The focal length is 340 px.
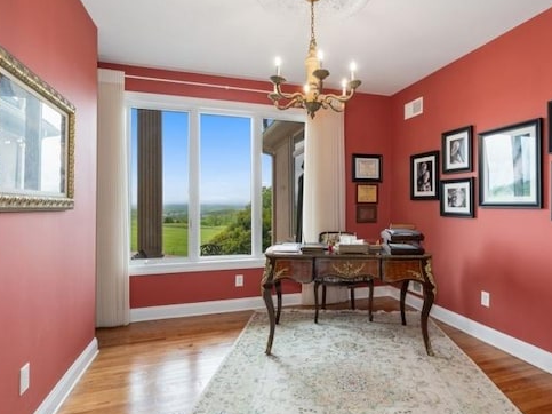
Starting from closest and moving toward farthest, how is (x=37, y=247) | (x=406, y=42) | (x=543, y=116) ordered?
(x=37, y=247)
(x=543, y=116)
(x=406, y=42)

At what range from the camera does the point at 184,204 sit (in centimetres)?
390

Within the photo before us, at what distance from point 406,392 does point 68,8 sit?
324cm

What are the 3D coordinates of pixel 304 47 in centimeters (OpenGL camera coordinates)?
(27, 146, -304)

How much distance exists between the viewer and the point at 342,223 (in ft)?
13.3

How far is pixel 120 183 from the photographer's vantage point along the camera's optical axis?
346 cm

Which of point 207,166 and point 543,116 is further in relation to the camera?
point 207,166

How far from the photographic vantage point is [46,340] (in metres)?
2.05

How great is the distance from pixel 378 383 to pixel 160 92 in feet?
11.1

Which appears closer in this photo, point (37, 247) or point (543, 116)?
point (37, 247)

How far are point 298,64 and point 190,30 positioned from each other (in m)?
1.12

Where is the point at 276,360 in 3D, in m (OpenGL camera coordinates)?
(0.01, -1.14, -2.57)

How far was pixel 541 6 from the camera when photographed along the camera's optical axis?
218 centimetres

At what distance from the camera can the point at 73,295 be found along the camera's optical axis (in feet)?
8.05

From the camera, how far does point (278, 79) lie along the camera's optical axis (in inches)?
78.5

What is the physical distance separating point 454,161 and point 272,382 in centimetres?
255

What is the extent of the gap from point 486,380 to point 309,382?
118cm

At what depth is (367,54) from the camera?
3112 millimetres

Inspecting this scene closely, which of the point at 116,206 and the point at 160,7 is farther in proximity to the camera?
the point at 116,206

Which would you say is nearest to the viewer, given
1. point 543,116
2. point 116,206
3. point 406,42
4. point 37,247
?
point 37,247

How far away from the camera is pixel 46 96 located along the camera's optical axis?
6.34ft

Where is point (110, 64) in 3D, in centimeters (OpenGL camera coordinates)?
(-165, 145, -358)

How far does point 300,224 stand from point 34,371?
284 cm
